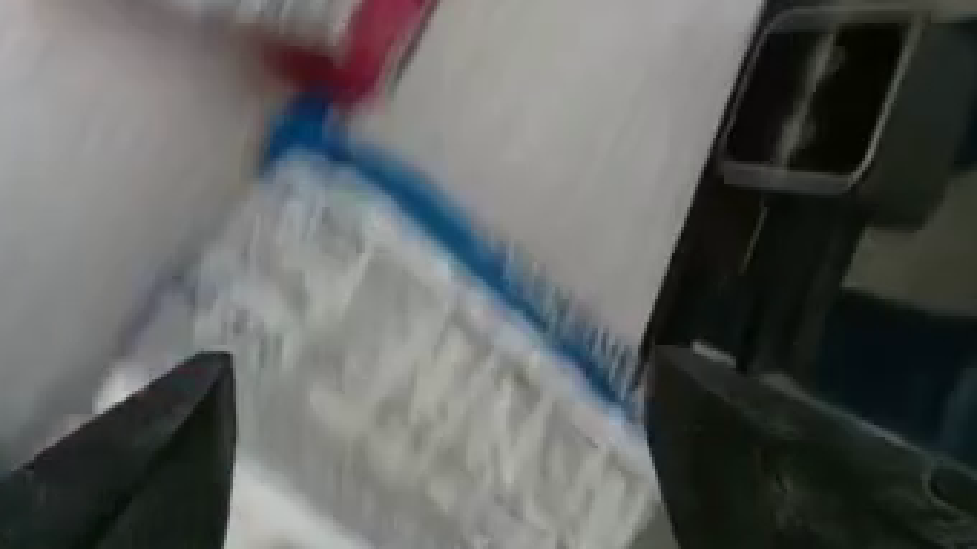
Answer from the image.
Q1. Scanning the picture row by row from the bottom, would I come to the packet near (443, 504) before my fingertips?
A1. Yes.

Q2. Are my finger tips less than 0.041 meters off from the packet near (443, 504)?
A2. No.

